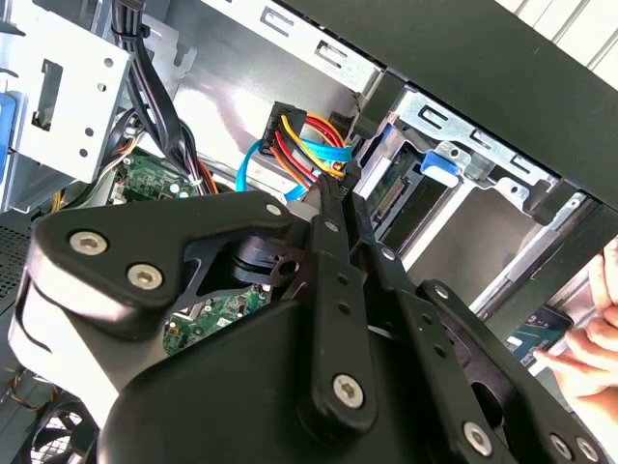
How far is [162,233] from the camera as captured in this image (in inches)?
3.24

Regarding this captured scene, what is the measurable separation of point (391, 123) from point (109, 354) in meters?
0.176

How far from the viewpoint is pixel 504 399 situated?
0.303 feet

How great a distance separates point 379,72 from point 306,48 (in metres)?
0.029

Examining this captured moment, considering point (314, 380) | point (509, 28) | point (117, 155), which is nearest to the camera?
point (314, 380)

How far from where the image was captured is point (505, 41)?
0.442 ft

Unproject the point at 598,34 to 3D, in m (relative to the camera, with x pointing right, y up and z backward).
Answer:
(0.224, 0.151, -0.292)

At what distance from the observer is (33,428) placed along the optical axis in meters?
0.317

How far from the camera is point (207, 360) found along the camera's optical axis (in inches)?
2.62

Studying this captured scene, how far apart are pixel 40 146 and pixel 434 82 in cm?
16.2

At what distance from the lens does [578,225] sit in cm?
17.1

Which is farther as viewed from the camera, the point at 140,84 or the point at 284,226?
the point at 140,84

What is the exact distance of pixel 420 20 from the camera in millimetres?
132

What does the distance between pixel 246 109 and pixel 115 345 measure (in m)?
0.274

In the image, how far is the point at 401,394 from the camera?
0.078 metres

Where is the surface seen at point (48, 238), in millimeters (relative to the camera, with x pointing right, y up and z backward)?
(-46, -2, -68)

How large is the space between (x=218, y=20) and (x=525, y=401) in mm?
299

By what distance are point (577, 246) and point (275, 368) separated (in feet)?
0.547

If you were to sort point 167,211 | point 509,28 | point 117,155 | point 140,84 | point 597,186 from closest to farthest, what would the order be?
point 167,211
point 509,28
point 597,186
point 140,84
point 117,155

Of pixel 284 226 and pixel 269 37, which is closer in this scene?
pixel 284 226

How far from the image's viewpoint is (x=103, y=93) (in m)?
0.150

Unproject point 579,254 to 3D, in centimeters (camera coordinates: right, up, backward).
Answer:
(12.6, -1.2, -17.5)

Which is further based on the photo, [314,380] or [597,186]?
[597,186]
